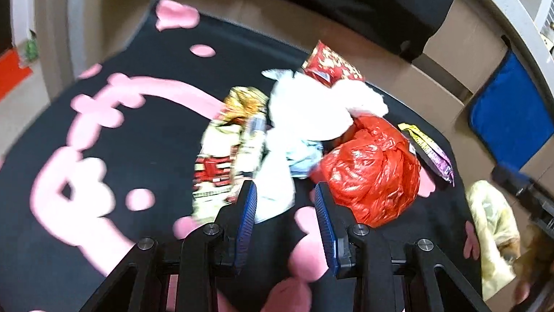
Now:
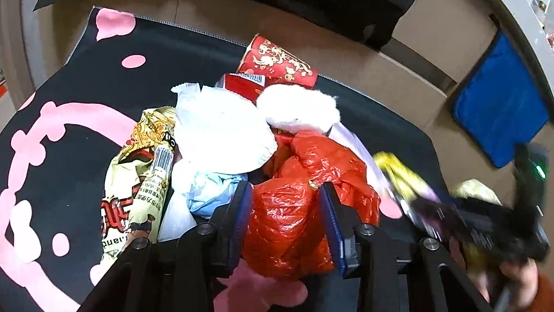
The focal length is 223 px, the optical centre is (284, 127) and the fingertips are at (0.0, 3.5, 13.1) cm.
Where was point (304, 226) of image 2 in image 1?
[378, 175]
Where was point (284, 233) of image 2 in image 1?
[365, 179]
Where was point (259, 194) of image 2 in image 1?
[348, 150]
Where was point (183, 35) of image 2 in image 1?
[247, 34]
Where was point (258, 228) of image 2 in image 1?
[345, 174]
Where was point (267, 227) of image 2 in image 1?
[353, 174]
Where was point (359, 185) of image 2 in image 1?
[407, 153]
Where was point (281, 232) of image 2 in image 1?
[363, 178]
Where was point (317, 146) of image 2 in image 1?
[379, 122]
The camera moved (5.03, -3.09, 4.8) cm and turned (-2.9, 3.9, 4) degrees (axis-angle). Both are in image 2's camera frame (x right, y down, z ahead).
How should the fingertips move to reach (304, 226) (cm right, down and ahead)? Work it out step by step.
In image 1: (378, 175)
Lens distortion: small
With the camera's turn undone = (378, 175) rotated by (2.9, -3.9, -4) degrees = (362, 156)
Disparity in y = 156 − 226 = -70 px
Pixels from centre = 156 − 127 = 29 px
Depth = (focal length × move down − pixels from centre × move ahead) / disparity = (223 × (-3.09) − 29 × 4.8) / (-70) = (-689.07 − 139.2) / (-70) = -828.27 / (-70) = 11.8 cm
Right of the camera ≈ 1.1 cm
Down from the camera ≈ 5.6 cm
Offset = (right, down, depth) − fingertips = (1.1, 5.6, 11.8) − (0.0, 3.5, 13.1) = (1.1, 2.1, -1.3) cm
Would the fingertips close on that exact spot? maybe
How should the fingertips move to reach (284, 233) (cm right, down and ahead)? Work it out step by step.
In image 1: (365, 179)
Lens distortion: small
With the camera's turn undone = (365, 179) rotated by (2.9, -3.9, -4) degrees = (350, 161)
Disparity in y = 161 − 233 = -72 px
Pixels from centre = 161 − 127 = 34 px
Depth = (focal length × move down − pixels from centre × move ahead) / disparity = (223 × (-3.09) − 34 × 4.8) / (-72) = (-689.07 − 163.2) / (-72) = -852.27 / (-72) = 11.8 cm
Right of the camera ≈ 0.0 cm
Down from the camera ≈ 6.1 cm
Offset = (right, down, depth) − fingertips = (0.0, 6.1, 11.8) − (0.0, 3.5, 13.1) = (0.0, 2.6, -1.3) cm
Would the fingertips close on that exact spot? no
